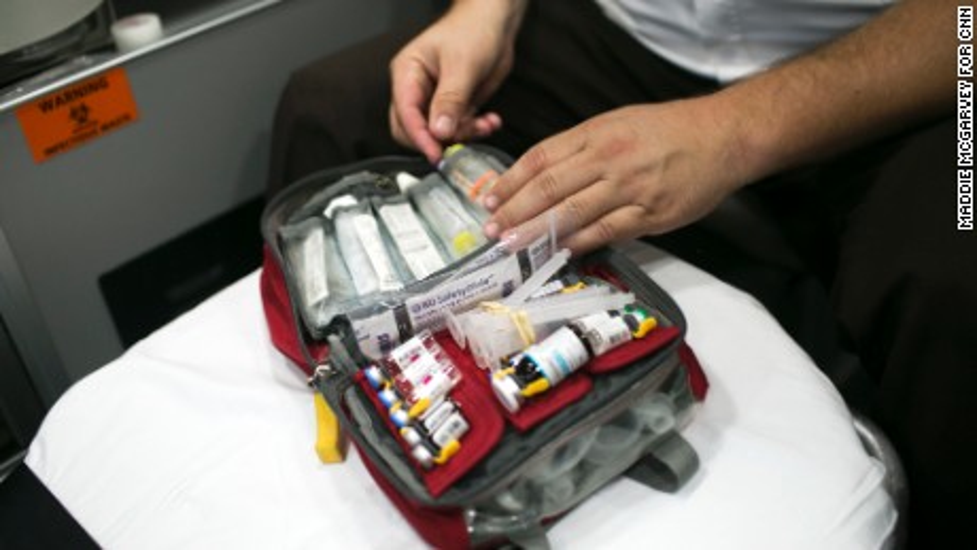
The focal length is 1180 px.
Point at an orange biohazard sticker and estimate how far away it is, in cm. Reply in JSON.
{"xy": [77, 113], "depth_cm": 102.4}
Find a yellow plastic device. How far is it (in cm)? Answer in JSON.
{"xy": [328, 434], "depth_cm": 78.7}
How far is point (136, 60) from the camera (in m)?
1.043
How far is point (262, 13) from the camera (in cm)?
112.2
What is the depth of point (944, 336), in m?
0.780
